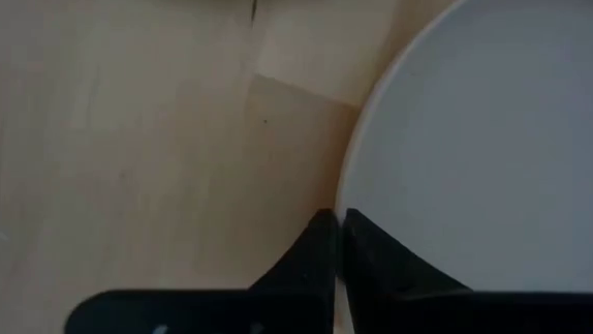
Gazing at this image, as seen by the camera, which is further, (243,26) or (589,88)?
(589,88)

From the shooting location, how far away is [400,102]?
0.11 m

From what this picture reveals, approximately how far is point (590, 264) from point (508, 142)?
73 millimetres

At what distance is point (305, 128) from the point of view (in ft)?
0.34

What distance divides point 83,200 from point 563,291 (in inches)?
7.36

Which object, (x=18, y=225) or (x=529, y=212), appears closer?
(x=18, y=225)

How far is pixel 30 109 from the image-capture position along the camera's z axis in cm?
8.5

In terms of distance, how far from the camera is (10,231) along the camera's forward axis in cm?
8.7

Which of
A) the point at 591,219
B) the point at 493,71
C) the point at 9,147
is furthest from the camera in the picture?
the point at 591,219

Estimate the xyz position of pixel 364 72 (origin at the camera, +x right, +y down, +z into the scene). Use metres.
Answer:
(0.022, -0.030, 0.106)

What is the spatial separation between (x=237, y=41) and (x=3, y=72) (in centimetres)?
5.6

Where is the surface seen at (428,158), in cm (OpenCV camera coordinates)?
(4.8, -0.3, 12.0)

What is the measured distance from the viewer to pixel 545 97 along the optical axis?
12.5cm

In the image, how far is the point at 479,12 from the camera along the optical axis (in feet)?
0.37

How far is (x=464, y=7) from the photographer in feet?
0.36

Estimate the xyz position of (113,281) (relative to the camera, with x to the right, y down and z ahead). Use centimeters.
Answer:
(-5.2, 3.2, 9.5)

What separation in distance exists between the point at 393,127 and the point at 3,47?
0.356 feet

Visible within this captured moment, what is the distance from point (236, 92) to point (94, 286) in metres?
0.07

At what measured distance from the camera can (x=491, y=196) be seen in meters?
0.13

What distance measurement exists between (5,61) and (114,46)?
0.078 ft

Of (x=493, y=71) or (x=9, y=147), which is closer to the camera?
(x=9, y=147)

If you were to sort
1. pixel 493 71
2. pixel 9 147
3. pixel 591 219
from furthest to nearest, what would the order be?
1. pixel 591 219
2. pixel 493 71
3. pixel 9 147

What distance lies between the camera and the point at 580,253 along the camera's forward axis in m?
0.14
